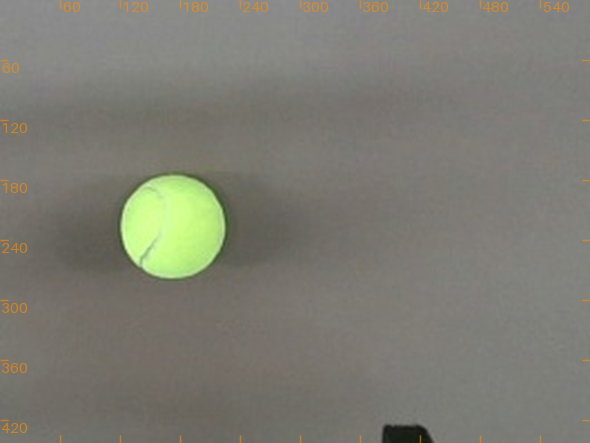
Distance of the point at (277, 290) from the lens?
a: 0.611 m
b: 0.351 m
a
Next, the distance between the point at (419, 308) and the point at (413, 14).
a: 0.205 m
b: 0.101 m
a
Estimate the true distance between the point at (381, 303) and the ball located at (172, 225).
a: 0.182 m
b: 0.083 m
a
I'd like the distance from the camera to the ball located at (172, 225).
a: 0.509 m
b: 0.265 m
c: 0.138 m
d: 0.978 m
a
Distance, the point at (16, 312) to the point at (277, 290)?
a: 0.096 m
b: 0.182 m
b
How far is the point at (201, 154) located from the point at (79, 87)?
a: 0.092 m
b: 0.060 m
a
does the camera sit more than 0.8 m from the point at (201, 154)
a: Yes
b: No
b
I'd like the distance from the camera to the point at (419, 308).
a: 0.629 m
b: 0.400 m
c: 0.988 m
a
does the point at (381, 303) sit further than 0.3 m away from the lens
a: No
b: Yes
b
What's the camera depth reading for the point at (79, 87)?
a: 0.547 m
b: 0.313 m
a
